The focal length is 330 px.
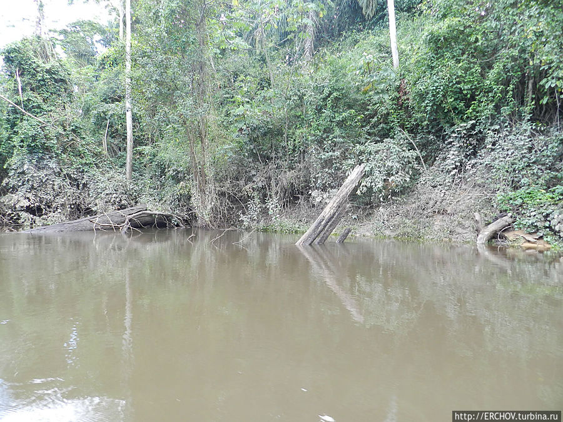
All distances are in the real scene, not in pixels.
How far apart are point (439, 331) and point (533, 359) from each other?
22.5 inches

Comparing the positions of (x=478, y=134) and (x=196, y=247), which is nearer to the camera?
(x=196, y=247)

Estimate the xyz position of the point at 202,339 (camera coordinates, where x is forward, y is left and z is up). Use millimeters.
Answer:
(2273, 548, -893)

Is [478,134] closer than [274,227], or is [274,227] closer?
[478,134]

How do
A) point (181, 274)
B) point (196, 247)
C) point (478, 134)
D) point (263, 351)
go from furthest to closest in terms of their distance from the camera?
point (478, 134) > point (196, 247) > point (181, 274) > point (263, 351)

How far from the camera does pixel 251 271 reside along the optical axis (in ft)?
15.3

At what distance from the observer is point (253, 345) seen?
2184mm

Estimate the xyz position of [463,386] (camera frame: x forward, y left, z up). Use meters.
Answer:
(1.71, -0.95, -0.91)

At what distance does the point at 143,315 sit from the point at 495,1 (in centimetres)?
1030

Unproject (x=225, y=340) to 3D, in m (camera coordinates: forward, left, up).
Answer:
(2.26, 0.39, -0.89)

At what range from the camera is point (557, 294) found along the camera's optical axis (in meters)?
3.47

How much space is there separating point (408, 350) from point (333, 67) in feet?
34.8

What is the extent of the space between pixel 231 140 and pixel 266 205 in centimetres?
269

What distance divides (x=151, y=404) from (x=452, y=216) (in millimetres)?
8757

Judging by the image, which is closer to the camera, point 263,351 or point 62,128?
point 263,351

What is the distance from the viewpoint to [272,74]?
12664mm

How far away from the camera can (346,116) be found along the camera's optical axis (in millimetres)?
10445

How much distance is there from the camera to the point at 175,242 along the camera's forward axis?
8.27 metres

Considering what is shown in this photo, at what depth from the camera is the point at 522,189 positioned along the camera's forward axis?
7.54 metres

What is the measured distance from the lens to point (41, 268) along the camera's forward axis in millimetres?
4691

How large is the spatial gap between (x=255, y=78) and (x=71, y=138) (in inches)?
320

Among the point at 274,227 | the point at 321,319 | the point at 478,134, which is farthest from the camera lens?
the point at 274,227

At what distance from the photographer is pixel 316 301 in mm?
3189
